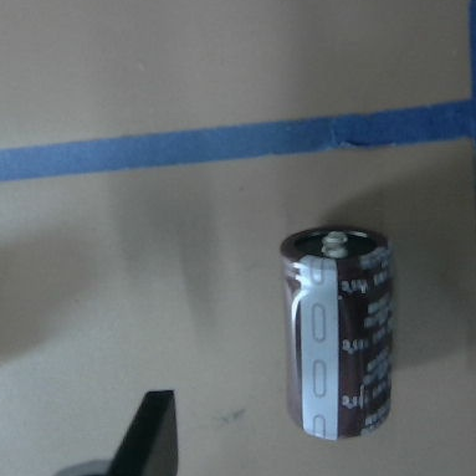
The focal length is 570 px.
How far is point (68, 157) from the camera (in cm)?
17.4
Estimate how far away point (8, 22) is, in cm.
16.6
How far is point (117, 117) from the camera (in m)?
0.169
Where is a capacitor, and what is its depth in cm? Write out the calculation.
Location: (337, 267)
Edge pixels: (335, 228), (343, 437)
Size in the image = sqrt((343 - 335)^2 + (437 - 228)^2) = 209 px
Actual size ≈ 5.6 cm
Distance = focal length * actual size / size in the image = 570 * 5.6 / 209 = 15.3 cm
